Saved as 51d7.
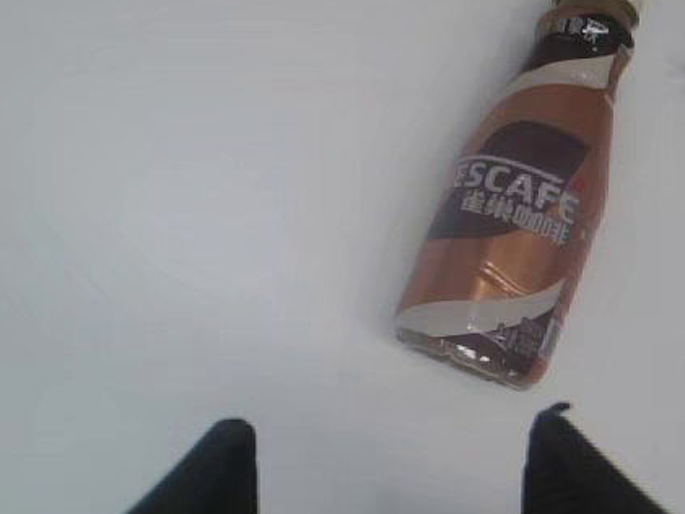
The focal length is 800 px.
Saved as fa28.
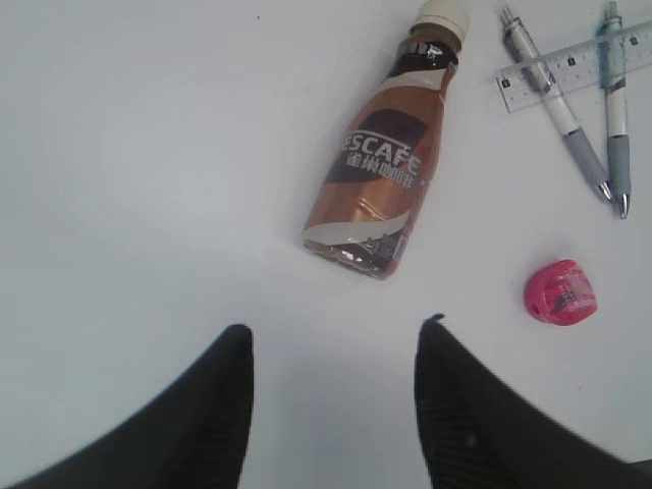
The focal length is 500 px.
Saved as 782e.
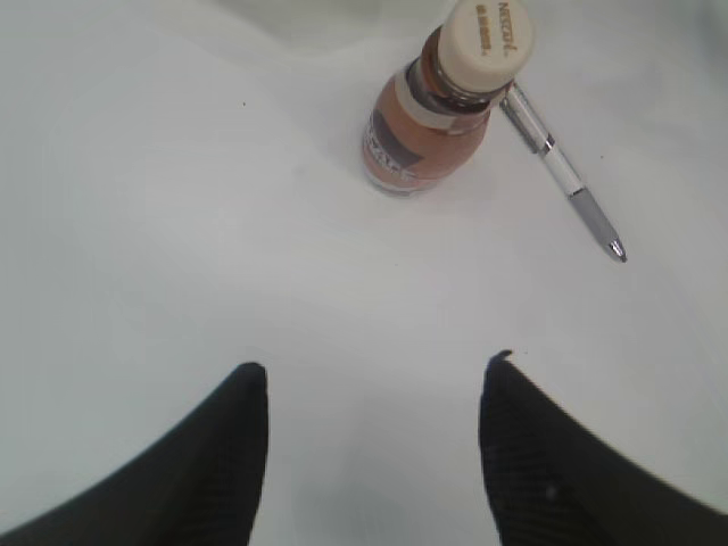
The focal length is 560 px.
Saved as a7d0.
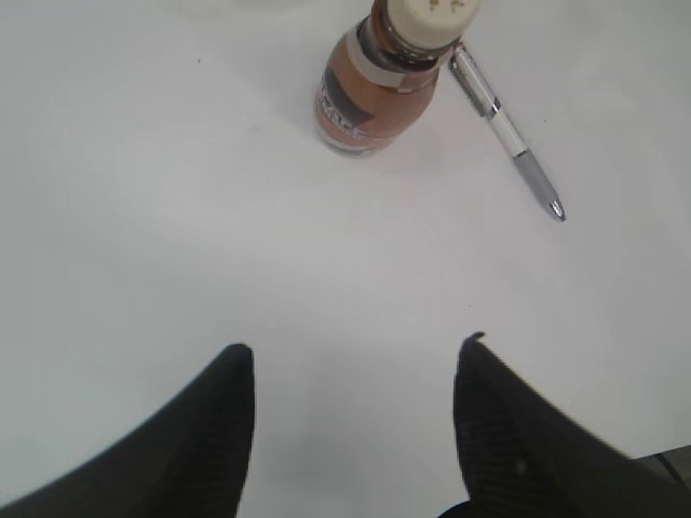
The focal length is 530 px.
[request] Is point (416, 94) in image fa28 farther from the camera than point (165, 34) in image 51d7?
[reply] no
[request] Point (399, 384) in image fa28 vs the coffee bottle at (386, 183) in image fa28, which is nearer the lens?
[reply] the coffee bottle at (386, 183) in image fa28
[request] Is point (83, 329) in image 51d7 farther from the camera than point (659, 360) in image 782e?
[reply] no
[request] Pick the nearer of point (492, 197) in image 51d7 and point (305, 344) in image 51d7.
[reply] point (492, 197) in image 51d7
